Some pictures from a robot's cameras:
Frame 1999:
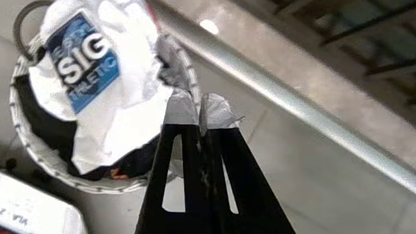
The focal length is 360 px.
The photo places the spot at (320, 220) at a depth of 110.4 centimeters.
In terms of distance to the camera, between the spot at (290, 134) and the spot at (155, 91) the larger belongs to the spot at (290, 134).
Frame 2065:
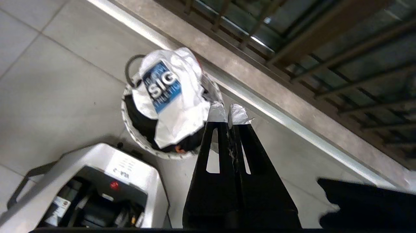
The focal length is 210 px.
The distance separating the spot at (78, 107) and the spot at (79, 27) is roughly 39.6 centimeters.
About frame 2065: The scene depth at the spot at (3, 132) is 96.6 centimeters.
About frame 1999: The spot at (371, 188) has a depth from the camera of 113.6 centimeters.
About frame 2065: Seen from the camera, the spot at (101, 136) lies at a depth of 101.5 centimeters.
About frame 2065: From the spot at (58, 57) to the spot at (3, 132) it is 43.5 centimeters.
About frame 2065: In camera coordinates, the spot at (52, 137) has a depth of 98.9 centimeters.
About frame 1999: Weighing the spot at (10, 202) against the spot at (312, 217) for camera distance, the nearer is the spot at (10, 202).
